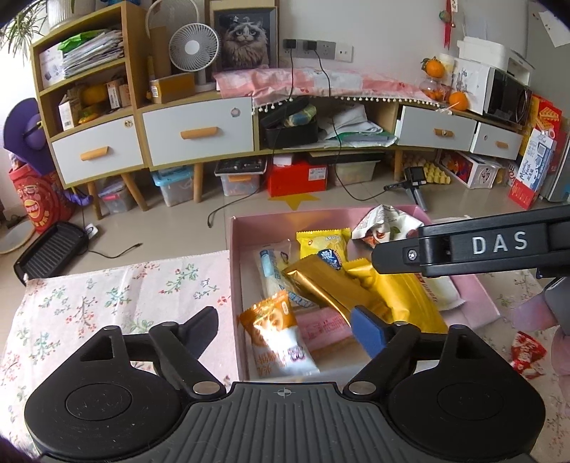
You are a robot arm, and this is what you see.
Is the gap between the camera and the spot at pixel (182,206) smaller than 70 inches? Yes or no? yes
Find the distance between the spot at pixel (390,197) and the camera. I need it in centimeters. I'd estimate 100.8 centimeters.
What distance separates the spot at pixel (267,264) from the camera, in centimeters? 26.3 centimeters from the camera.
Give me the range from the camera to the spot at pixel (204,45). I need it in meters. Looks like 0.666 meters.
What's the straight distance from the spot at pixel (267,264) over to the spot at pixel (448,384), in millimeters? Looks like 219 millimeters.
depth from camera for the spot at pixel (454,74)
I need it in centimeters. The camera is 92.6 centimeters from the spot at pixel (454,74).
